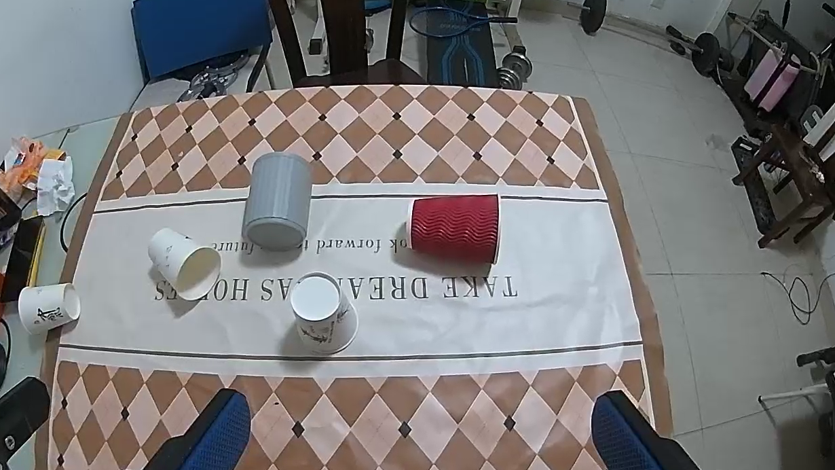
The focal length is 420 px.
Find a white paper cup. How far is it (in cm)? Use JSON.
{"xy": [191, 265], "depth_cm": 45.7}
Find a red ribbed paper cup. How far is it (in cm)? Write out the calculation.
Location: (458, 228)
Opposite edges: (407, 229), (499, 229)
Span in pixels = 499 - 407 = 92 px
Actual span ≈ 10.6 cm
Distance = focal length * actual span / span in pixels = 420 * 10.6 / 92 = 48.4 cm
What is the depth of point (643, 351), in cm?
49.4
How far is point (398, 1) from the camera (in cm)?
101.1
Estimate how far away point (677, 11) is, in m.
1.989
